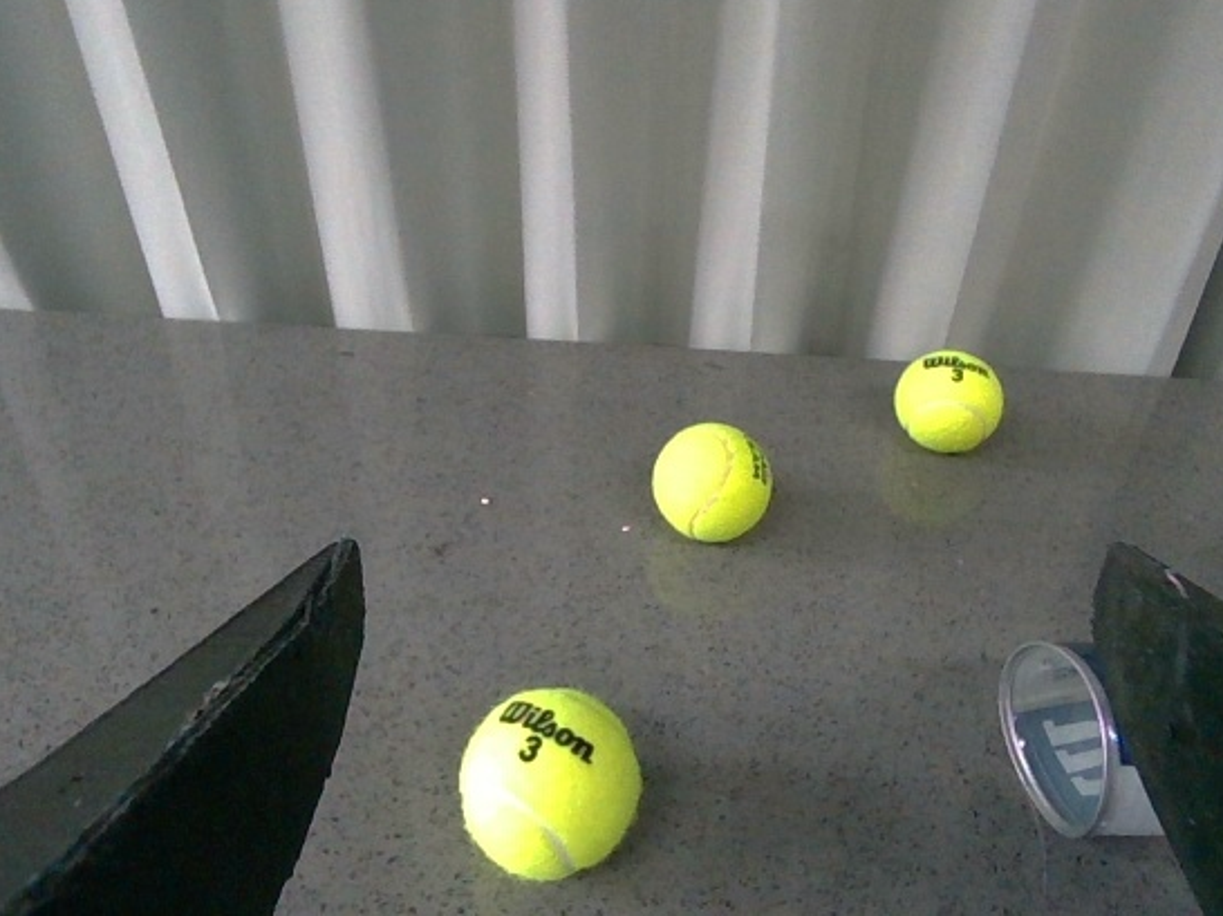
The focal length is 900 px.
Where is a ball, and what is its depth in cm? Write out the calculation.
Position in the image: (547, 782)
Edge pixels: (460, 783), (641, 783)
Size in pixels = 641 - 460 = 181 px
Physical size ≈ 6.7 cm
Depth = focal length × physical size / size in pixels = 900 × 6.7 / 181 = 33.3 cm
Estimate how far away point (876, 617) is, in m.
0.47
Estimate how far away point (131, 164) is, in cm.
64.6
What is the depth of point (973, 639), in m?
0.46
